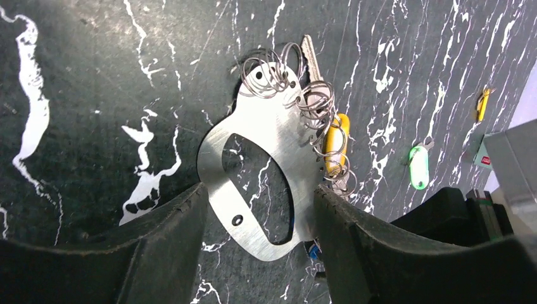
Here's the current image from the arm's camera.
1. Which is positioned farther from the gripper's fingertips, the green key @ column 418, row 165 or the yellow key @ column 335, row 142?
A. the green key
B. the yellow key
A
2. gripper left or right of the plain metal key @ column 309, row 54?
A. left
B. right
A
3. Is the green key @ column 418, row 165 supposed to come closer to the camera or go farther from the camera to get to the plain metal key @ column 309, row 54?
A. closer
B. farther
A
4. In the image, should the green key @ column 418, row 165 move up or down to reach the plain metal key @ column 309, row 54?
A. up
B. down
A
